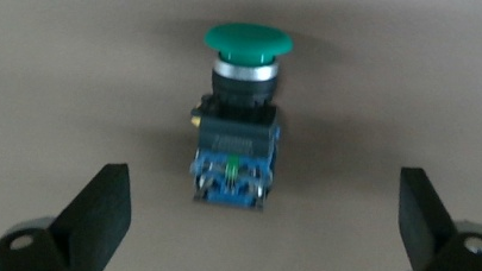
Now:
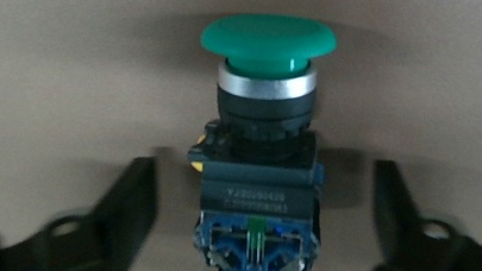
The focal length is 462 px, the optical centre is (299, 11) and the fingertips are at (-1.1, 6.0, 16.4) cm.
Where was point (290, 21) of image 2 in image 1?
[264, 29]
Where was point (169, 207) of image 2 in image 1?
[174, 149]
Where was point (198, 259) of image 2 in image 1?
[192, 184]
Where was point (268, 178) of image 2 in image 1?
[243, 131]
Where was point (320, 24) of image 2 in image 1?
[284, 32]
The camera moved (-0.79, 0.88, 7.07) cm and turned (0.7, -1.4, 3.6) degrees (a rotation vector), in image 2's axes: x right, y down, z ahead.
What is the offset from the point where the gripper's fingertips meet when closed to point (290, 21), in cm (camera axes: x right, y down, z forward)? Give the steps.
Match in image 1: (264, 29)
Lens distortion: small
Corrected for the turn = (264, 29) rotated by (-0.7, 1.4, -3.6) degrees = (277, 36)
Parallax in y = 36 - 21 = 15 px
Pixels from centre = 36 - 11 = 25 px
Depth = (focal length · move down - pixels from centre · move ahead) / parallax = (462 · 0.88 - 25 · 7.07) / 15 = (406.56 - 176.75) / 15 = 229.81 / 15 = 15.3 cm
Right of the camera = (x - centre x) · depth / focal length = (290 - 299) · 15.3 / 462 = -0.3 cm
Down from the camera = (y - centre y) · depth / focal length = (21 - 11) · 15.3 / 462 = 0.3 cm
Offset = (right, down, depth) - fingertips = (-0.3, 0.3, 15.3) - (-1.1, 6.0, 16.4) = (0.8, -5.7, -1.1) cm
Between the fingers? no
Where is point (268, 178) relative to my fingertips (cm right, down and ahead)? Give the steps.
Match in image 1: (243, 131)
Lens distortion: small
Corrected for the turn = (243, 131) rotated by (-0.7, 1.4, -3.6) degrees = (262, 140)
Parallax in y = 140 - 178 = -38 px
Pixels from centre = 140 - 11 = 129 px
Depth = (focal length · move down - pixels from centre · move ahead) / parallax = (462 · 0.88 - 129 · 7.07) / (-38) = (406.56 - 912.03) / (-38) = -505.47 / (-38) = 13.3 cm
Right of the camera = (x - centre x) · depth / focal length = (268 - 299) · 13.3 / 462 = -0.9 cm
Down from the camera = (y - centre y) · depth / focal length = (178 - 11) · 13.3 / 462 = 4.8 cm
Offset = (right, down, depth) - fingertips = (-0.9, 4.8, 13.3) - (-1.1, 6.0, 16.4) = (0.2, -1.2, -3.1) cm
Between the fingers? maybe
